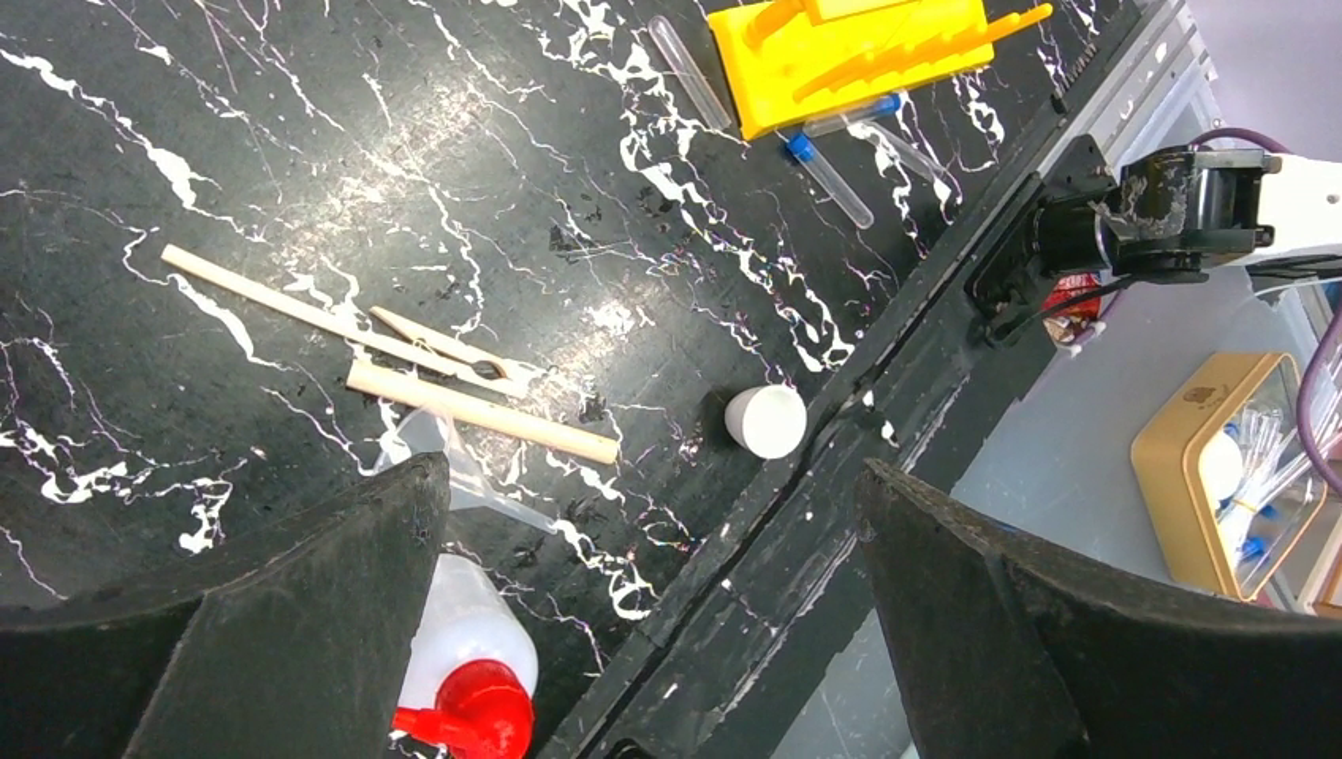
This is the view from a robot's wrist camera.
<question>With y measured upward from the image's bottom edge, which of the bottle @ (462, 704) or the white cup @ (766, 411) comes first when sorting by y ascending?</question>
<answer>The bottle.</answer>
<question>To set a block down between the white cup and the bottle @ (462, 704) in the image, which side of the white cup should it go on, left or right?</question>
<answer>Left.</answer>
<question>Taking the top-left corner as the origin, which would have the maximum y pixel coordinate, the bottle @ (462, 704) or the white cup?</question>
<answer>The bottle.</answer>
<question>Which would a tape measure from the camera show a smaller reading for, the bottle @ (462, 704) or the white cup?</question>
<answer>The bottle.</answer>
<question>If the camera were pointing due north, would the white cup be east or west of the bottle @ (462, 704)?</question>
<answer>East.</answer>
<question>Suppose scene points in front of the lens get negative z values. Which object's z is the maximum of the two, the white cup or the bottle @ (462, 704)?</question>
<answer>The bottle.</answer>
